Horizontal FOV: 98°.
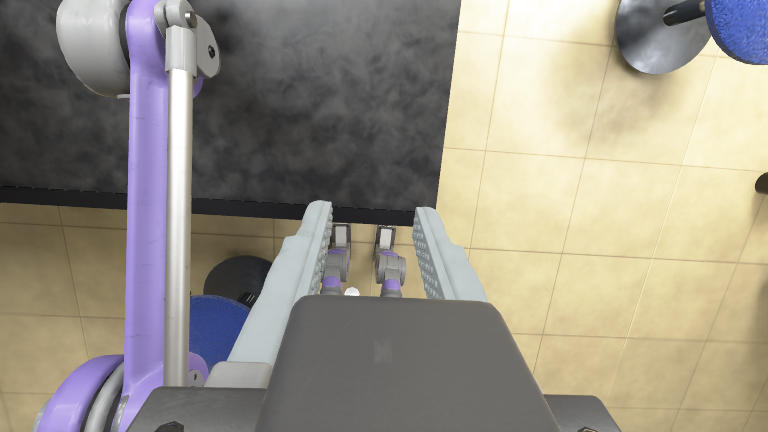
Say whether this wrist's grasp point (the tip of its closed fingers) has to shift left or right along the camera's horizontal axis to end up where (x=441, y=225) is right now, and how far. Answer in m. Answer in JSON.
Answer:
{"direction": "right", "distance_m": 0.031}

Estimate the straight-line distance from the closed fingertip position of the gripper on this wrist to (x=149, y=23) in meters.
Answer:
0.246

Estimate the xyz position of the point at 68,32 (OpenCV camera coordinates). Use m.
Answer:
(-0.239, -0.139, 0.254)

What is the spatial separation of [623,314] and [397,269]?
136.6cm

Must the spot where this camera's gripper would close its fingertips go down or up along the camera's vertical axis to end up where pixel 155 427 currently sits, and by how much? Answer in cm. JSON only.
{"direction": "down", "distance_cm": 3.1}

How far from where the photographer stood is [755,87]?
1418mm

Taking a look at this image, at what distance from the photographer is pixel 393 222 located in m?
0.646

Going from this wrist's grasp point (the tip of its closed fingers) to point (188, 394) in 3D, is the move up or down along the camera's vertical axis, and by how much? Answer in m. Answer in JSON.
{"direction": "down", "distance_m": 0.029}

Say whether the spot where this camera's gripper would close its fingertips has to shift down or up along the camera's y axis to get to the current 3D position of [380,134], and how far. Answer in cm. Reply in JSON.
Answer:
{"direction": "up", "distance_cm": 14.8}

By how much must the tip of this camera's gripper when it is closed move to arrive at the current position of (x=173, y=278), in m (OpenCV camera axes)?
(-0.137, 0.041, 0.058)

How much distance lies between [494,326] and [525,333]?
1901 mm

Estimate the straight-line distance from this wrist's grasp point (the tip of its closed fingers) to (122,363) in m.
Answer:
0.264

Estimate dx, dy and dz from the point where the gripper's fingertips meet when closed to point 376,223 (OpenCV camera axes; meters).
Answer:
(-0.009, 0.013, 0.476)

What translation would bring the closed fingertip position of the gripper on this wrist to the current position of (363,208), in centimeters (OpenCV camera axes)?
(-3.4, -1.6, 46.9)

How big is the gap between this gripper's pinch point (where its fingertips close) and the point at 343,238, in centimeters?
132.4

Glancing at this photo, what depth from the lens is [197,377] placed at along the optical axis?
30.6 centimetres

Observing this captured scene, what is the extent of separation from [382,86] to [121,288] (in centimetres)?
163.9

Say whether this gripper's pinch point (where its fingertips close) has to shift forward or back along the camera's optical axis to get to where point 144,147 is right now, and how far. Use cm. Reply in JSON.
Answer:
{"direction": "forward", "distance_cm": 9.7}

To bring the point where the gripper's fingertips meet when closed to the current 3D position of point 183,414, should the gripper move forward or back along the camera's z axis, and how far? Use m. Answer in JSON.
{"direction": "back", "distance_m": 0.115}

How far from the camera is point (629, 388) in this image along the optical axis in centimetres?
184.2
